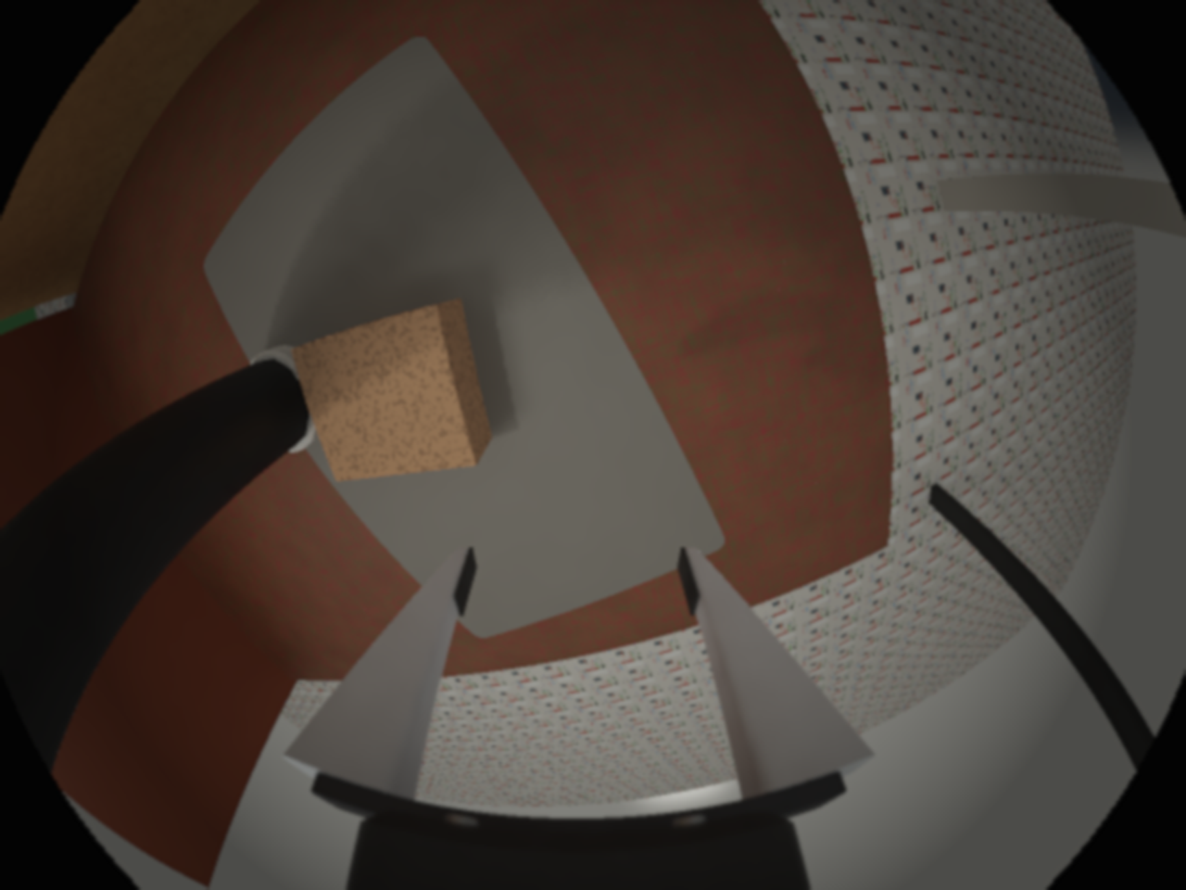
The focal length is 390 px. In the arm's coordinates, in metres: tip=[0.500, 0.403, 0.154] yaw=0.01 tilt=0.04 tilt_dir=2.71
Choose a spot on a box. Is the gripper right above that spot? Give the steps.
Box: pixel (397, 394)
Spot straight below the gripper: (586, 402)
Offset right in the image ≈ -0.117 m
Offset up in the image ≈ 0.022 m
Image right, in the arm's axes = (cos(yaw), sin(yaw)) = (cos(0.01), sin(0.01)) = (1.000, 0.010)
Image up, in the arm's axes = (-sin(yaw), cos(yaw)) = (-0.010, 1.000)
Move = offset right × image right + offset up × image up = -0.117 × (1.000, 0.010) + 0.022 × (-0.010, 1.000) = (-0.117, 0.021) m
Target = tip + move = (0.500, 0.403) + (-0.117, 0.021) = (0.383, 0.424) m
Distance to move = √((-0.117)² + 0.021²) = 0.119 m
Lined up (within 0.02 m)? 0.119 ≥ 0.02, so no
